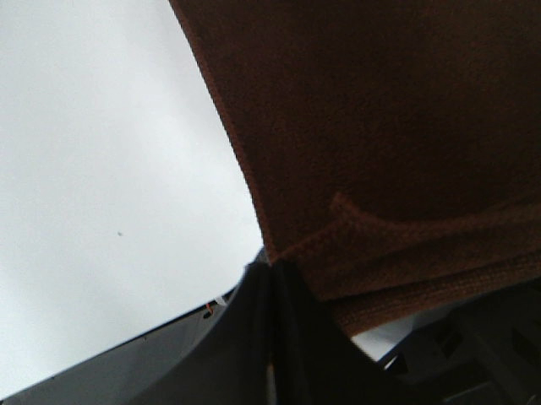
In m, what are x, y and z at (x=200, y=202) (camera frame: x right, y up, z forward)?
(-0.046, -0.012, 0.280)

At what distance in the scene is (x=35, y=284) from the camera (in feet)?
0.99

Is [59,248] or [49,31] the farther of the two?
[59,248]

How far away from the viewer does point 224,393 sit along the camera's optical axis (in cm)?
6.1

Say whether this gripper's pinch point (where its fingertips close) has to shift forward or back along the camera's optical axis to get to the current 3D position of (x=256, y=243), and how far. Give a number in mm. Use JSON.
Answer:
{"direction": "forward", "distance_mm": 168}

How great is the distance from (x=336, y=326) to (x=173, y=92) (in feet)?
0.67

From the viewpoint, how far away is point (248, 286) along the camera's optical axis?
0.330 ft

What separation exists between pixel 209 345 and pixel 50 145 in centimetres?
23.9

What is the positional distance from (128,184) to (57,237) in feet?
0.22

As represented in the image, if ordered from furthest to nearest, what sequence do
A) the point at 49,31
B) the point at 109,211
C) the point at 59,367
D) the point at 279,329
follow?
the point at 59,367
the point at 109,211
the point at 49,31
the point at 279,329

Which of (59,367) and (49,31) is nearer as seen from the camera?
(49,31)

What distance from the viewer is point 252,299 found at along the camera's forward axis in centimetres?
9.4

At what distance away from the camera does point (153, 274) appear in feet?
0.98

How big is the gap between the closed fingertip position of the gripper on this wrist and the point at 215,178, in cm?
16.1

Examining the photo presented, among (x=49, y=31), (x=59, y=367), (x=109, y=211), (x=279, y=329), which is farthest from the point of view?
(x=59, y=367)

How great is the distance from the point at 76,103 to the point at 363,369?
248 mm

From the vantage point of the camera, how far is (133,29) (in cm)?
24.6

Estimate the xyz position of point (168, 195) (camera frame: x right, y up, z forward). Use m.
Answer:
(-0.067, -0.008, 0.279)

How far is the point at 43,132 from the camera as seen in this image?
0.27 metres

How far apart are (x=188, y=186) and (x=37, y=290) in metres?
0.14

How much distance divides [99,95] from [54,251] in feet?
0.38

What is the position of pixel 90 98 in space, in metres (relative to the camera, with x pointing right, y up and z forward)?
(-0.110, 0.053, 0.260)

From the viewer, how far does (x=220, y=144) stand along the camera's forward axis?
266 millimetres

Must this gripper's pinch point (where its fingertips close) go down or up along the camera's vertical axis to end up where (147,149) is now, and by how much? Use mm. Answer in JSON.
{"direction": "up", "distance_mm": 54}

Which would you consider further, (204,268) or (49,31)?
(204,268)

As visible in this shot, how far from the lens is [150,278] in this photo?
0.981 feet

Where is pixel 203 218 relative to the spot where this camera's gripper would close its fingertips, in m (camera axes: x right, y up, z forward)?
(-0.044, 0.008, 0.163)
